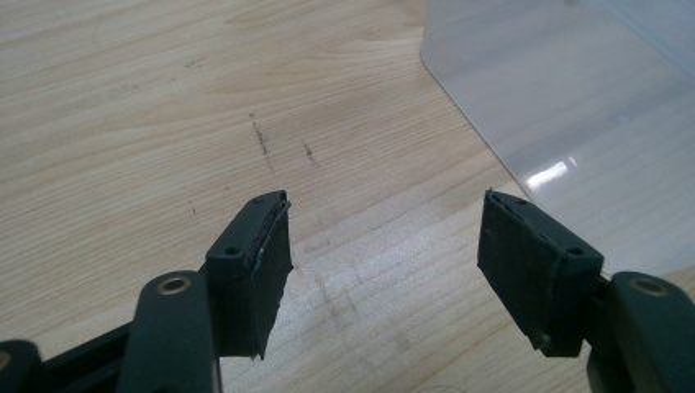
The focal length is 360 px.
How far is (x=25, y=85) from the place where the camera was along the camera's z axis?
21.2 cm

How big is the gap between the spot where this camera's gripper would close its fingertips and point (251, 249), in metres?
0.050

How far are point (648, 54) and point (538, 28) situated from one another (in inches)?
2.54

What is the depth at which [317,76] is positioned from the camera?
0.690 ft

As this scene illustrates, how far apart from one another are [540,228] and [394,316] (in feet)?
0.288

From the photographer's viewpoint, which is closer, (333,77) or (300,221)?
(300,221)

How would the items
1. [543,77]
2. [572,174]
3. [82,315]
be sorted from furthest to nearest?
[543,77] > [572,174] > [82,315]

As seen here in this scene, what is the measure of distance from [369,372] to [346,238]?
0.057m

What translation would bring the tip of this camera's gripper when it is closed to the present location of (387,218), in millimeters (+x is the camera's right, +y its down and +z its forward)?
(9, 3, 57)

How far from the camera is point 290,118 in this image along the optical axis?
0.197 meters

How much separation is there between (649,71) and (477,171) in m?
0.129

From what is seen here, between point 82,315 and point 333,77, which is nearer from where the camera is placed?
point 82,315

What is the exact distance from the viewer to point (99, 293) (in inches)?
6.19

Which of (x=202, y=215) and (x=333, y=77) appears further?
(x=333, y=77)

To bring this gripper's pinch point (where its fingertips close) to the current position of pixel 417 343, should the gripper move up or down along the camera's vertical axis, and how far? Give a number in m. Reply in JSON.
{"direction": "down", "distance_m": 0.053}

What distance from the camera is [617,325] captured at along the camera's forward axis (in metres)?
0.061

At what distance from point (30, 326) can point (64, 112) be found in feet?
0.391

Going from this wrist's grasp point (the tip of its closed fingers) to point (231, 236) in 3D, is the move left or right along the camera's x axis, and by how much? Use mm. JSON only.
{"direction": "left", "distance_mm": 35}

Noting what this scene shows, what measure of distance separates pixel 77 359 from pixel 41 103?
21.4cm

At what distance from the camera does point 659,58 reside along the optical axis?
0.693 ft

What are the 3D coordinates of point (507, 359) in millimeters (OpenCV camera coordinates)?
(64, 65, 142)

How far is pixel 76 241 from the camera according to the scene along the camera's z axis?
0.551 feet

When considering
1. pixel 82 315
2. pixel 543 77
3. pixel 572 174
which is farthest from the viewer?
pixel 543 77

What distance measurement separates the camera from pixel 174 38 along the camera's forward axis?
22.7 cm

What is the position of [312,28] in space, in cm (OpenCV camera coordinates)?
(-2.3, -10.8, 22.8)

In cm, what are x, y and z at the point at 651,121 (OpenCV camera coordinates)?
(16.5, -4.1, 19.1)

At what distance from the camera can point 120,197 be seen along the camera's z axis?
0.584 ft
